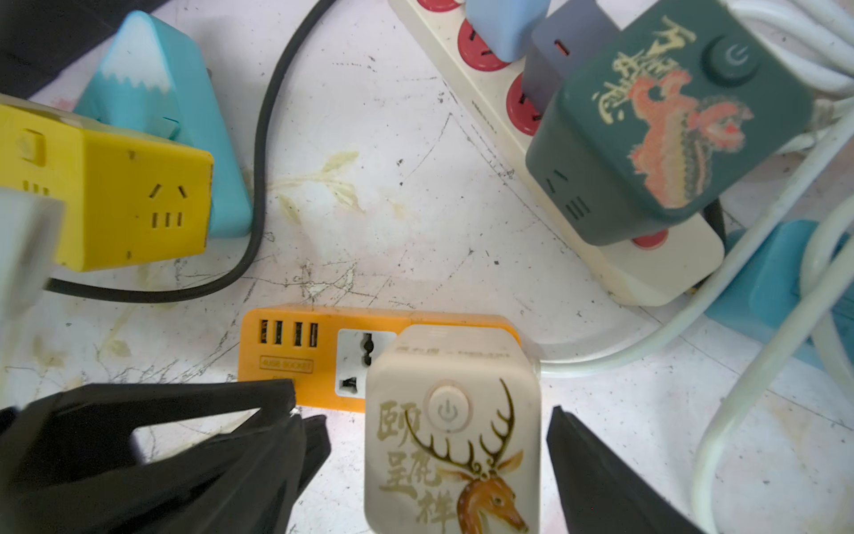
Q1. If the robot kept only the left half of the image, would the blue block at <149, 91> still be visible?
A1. Yes

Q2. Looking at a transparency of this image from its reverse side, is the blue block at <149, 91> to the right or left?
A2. Right

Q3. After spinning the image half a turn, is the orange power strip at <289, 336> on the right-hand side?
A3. Yes

